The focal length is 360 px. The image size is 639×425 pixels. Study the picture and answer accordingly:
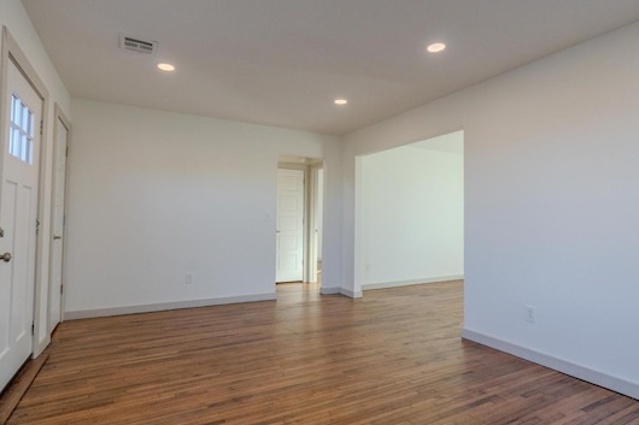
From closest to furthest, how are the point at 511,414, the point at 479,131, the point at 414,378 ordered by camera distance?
the point at 511,414, the point at 414,378, the point at 479,131

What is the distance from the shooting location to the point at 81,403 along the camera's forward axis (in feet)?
7.19

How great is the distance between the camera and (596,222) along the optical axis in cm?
261

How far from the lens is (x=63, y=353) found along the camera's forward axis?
2998 mm

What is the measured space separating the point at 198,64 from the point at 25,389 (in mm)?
2680

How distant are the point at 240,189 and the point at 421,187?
3461mm

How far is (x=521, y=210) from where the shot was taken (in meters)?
3.11

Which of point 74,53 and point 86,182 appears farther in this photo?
point 86,182

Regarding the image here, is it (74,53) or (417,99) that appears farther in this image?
(417,99)

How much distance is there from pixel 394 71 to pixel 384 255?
372cm

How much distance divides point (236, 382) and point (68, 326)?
2.37 meters

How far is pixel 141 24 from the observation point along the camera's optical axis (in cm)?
246

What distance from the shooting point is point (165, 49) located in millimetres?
2811

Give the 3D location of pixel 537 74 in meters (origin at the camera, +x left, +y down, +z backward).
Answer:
(-1.80, -1.15, -2.97)

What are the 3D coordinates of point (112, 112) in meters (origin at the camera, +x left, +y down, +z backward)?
(2.45, -1.19, -4.21)

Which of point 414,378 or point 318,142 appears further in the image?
point 318,142

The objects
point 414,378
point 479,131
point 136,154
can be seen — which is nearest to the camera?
point 414,378

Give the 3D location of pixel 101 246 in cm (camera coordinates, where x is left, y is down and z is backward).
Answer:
(253, 39, -415)

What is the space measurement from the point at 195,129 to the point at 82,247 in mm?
1941

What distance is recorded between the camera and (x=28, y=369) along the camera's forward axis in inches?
103

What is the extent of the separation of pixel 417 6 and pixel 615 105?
61.9 inches

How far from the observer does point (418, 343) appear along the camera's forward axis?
3.39 metres

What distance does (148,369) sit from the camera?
273 centimetres
